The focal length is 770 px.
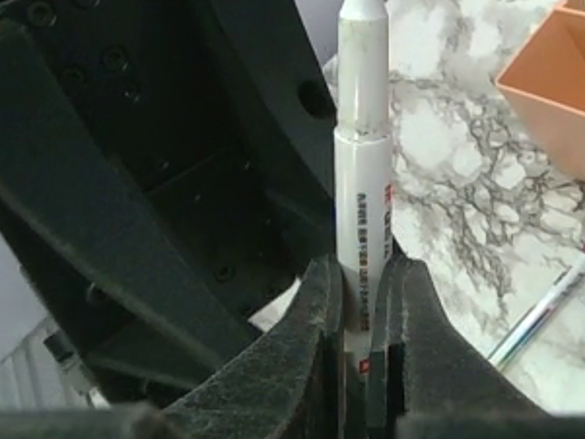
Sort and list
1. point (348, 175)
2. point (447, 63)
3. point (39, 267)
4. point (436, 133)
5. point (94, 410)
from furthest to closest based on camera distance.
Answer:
1. point (447, 63)
2. point (436, 133)
3. point (39, 267)
4. point (348, 175)
5. point (94, 410)

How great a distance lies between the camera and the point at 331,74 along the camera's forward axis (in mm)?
733

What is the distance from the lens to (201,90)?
0.600 feet

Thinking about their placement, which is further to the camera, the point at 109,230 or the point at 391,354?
the point at 109,230

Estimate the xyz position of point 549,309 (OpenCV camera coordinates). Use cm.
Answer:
(14.7, 5.2, 42.8)

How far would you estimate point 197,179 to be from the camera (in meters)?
0.19

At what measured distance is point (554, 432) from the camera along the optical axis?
33mm

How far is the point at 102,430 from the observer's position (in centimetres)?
3.6

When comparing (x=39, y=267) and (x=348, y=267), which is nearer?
(x=348, y=267)

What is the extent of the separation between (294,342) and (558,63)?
40.7 centimetres

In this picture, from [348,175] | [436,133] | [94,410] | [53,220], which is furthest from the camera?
[436,133]

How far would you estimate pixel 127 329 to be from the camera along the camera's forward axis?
19.0 cm

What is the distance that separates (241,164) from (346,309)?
3.47 inches

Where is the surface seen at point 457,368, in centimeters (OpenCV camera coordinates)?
(1.9, 1.7, 8.8)

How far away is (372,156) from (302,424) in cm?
6.3

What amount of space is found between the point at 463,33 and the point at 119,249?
538mm

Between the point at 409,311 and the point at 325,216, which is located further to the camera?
the point at 325,216

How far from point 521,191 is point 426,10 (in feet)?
0.86

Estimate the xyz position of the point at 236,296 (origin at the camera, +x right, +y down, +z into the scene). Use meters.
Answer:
(-0.014, 0.020, 0.203)

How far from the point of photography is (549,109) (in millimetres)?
409

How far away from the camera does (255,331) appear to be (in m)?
0.16

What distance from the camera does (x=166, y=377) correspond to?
0.18 metres

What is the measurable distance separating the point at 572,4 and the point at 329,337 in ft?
1.32
